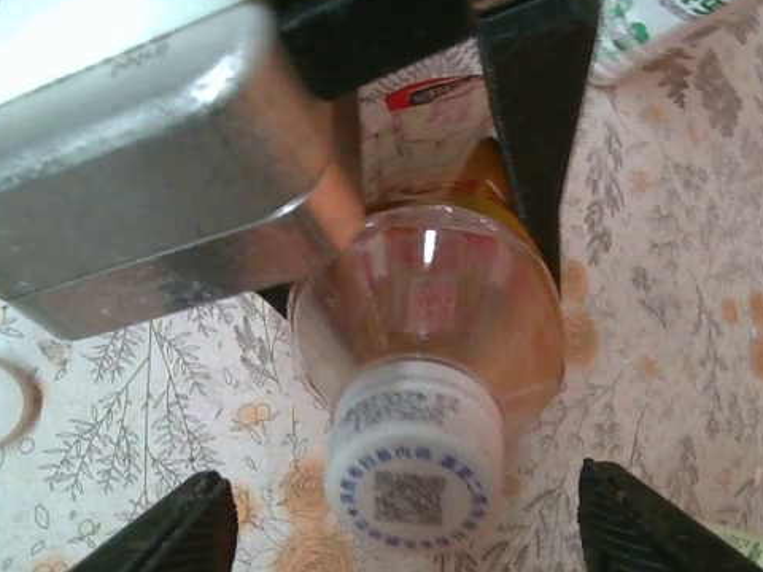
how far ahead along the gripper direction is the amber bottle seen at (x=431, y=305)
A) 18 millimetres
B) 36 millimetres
B)

